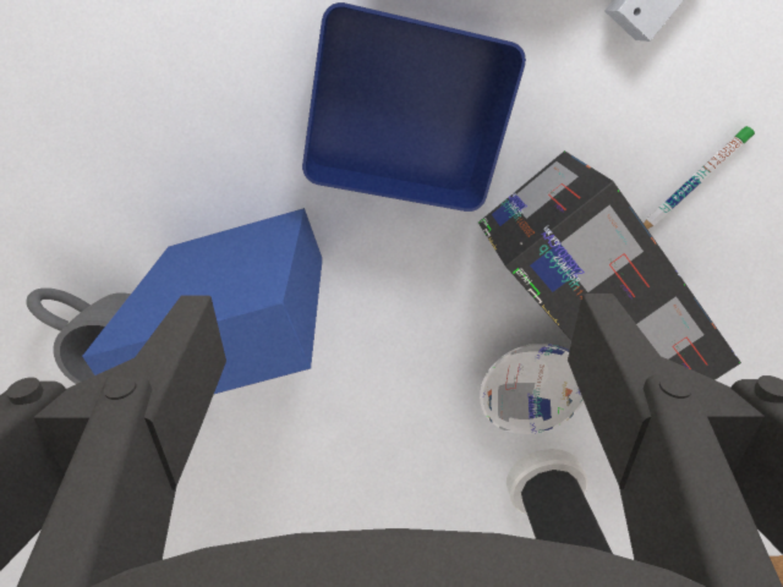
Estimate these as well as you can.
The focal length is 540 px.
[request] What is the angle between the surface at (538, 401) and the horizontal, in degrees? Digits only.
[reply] 32
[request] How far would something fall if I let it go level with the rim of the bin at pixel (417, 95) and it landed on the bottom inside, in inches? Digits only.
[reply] 2.0
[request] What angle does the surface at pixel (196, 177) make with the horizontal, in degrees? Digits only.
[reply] 0
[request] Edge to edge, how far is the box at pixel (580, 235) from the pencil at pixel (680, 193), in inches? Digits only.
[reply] 0.3
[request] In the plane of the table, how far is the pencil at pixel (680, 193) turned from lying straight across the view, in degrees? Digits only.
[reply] 49
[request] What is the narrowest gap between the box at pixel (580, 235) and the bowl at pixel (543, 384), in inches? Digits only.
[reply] 0.4
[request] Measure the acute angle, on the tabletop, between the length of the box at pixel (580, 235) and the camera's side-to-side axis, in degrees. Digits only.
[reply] 48
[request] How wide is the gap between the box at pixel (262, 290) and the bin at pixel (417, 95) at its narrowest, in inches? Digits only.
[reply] 1.5
